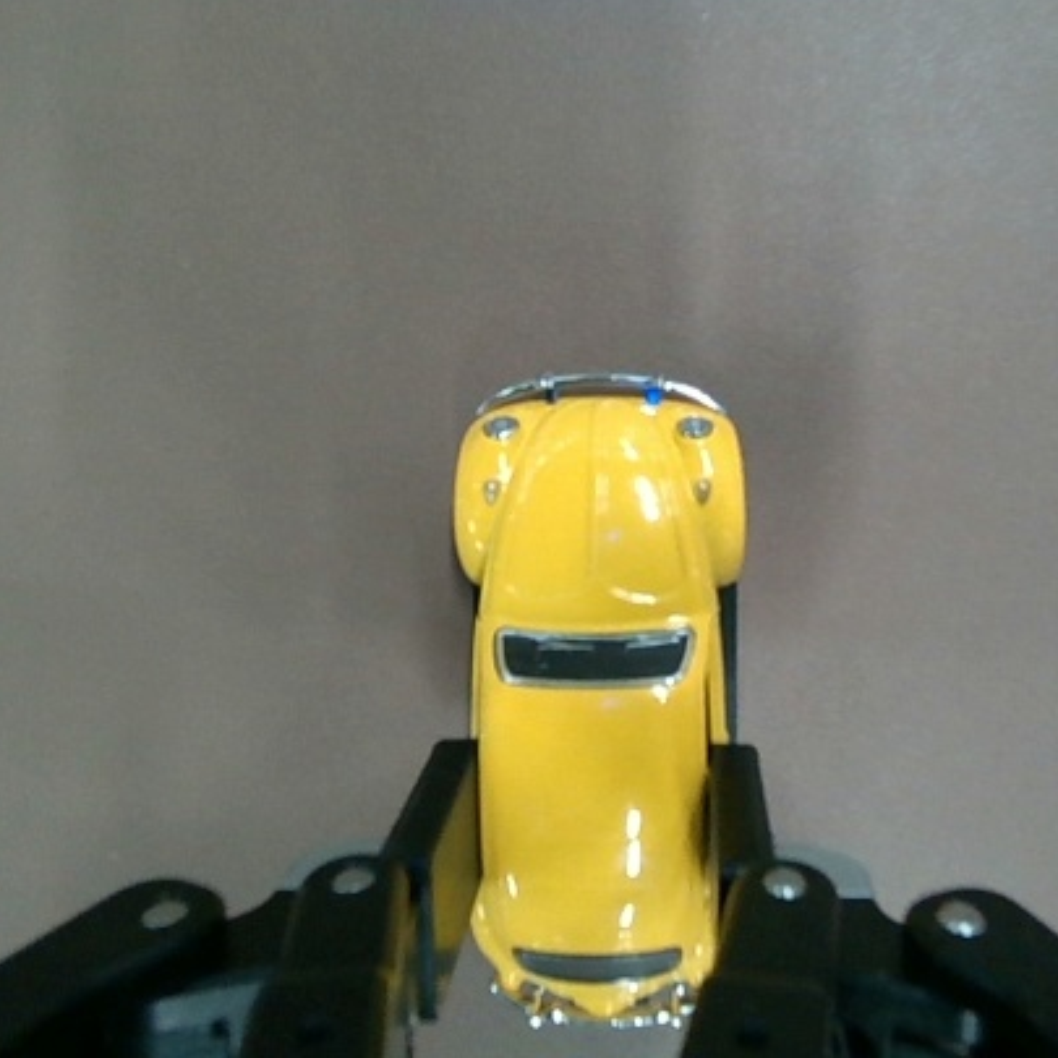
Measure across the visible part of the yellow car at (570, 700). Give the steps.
Real size ≈ 3.9 cm
Edges: (474, 700), (732, 700)
Size in the image = 732 - 474 = 258 px
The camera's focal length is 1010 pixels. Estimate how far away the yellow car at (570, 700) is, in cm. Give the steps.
Depth = focal length * real size / size in the image = 1010 * 3.9 / 258 = 15.3 cm
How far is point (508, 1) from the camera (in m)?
0.173
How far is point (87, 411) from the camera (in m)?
0.179
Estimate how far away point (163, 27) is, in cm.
17.4
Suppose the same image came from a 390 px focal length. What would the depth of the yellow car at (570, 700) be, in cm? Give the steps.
Depth = focal length * real size / size in the image = 390 * 3.9 / 258 = 5.9 cm
